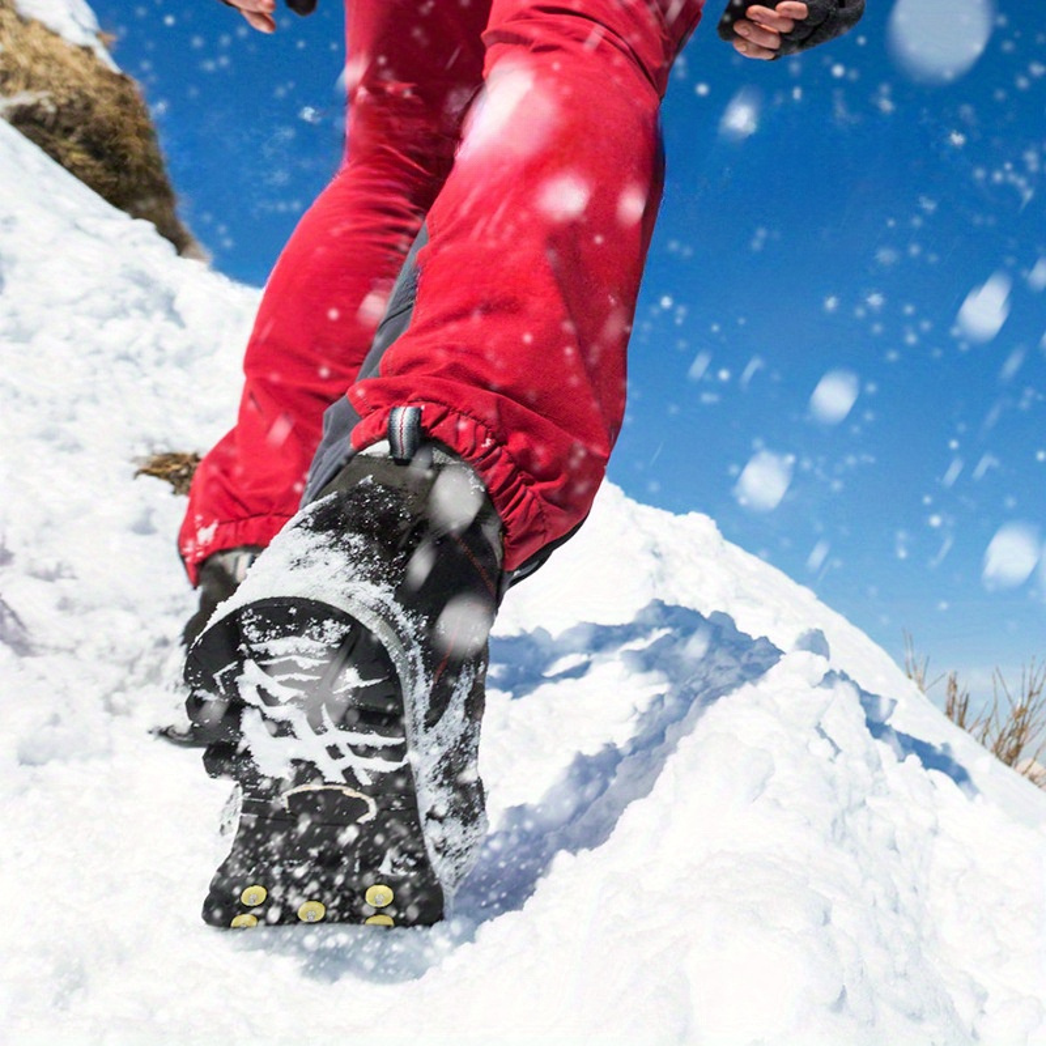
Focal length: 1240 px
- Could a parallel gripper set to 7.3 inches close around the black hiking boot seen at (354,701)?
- yes
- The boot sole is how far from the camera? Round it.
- The distance between the lens and the boot sole is 21 inches.
